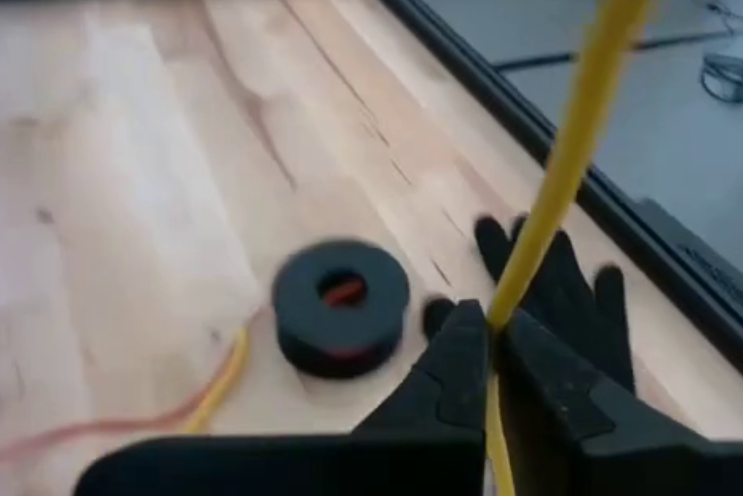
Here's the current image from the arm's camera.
Question: To put the small black spool where the black glove is, should it go right or left in the photo?
1) right
2) left
Answer: 1

Question: At a 110 millimetres opening, is the small black spool narrow enough for the gripper fingers?
1) No
2) Yes
Answer: 2

